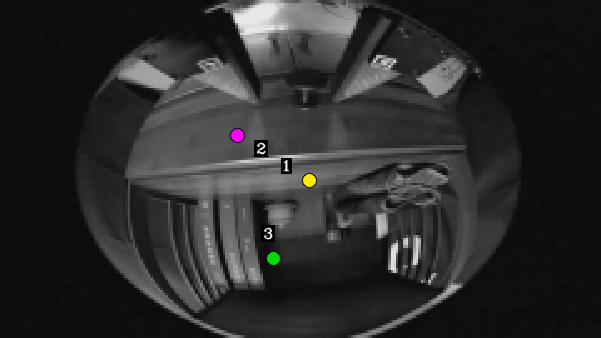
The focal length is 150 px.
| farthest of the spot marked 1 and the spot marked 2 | the spot marked 1 |
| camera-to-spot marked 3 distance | 38.4 cm |
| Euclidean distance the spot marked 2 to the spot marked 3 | 45.2 cm |
